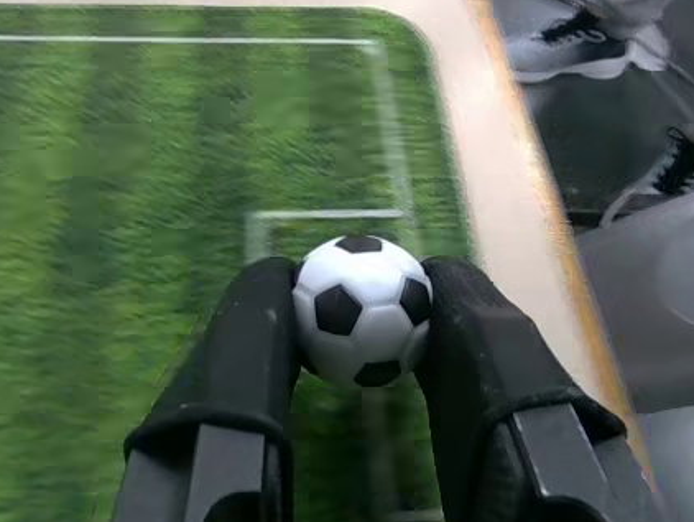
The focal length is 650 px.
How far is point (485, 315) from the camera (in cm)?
7.6
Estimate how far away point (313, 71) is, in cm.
15.1
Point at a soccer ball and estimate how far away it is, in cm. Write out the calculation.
Pixel: (362, 288)
Edges: (362, 236), (362, 386)
Size in pixels = 386 - 236 = 150 px
Physical size ≈ 2.1 cm
Depth = focal length · physical size / size in pixels = 650 · 2.1 / 150 = 9.1 cm
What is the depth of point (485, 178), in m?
0.14
